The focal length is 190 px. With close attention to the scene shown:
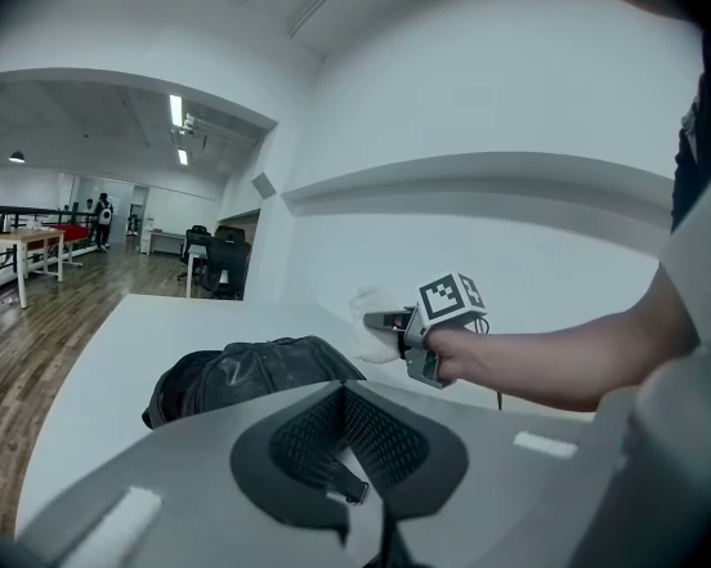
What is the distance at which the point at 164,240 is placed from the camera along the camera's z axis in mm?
3697

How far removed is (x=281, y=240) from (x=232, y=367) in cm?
141.9

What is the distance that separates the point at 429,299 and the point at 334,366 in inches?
9.09

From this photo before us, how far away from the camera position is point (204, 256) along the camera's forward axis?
201.6 cm

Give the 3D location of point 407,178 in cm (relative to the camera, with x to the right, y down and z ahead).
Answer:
(23.5, -46.8, 79.7)

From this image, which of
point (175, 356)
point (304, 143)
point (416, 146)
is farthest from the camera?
point (304, 143)

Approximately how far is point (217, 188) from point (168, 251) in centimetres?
215.9

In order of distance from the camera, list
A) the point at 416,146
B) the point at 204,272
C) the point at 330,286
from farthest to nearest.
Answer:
the point at 204,272 > the point at 330,286 > the point at 416,146

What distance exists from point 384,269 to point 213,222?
5.519m

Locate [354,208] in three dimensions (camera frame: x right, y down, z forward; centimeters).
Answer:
(-0.1, -43.3, 106.7)

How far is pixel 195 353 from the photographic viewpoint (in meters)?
0.307

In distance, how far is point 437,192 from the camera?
0.740m

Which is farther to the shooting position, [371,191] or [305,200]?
[305,200]

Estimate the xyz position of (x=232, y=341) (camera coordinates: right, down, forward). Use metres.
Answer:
(-0.366, 0.173, 0.503)

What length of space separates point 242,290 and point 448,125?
2.449 m

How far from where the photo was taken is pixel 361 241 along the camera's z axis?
3.304 feet

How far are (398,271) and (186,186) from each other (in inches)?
235.07

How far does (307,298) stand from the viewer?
4.298 ft

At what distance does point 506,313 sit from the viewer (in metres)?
0.537

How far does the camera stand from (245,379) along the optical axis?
0.301m

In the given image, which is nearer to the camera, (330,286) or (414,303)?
(414,303)

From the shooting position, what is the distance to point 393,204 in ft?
2.913

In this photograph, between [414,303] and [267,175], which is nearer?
[414,303]
